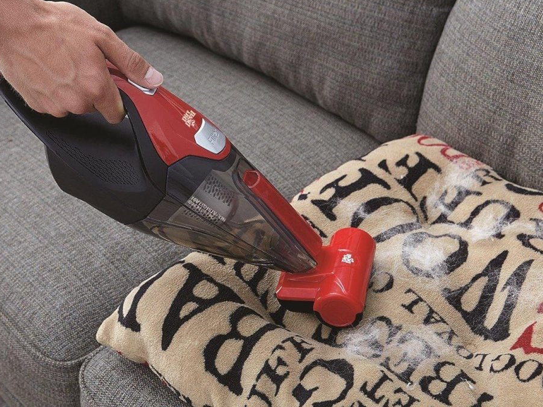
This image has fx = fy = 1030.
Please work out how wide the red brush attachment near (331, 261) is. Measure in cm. about 10.3 centimeters
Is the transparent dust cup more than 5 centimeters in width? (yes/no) yes
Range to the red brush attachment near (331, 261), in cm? about 99.4 centimeters
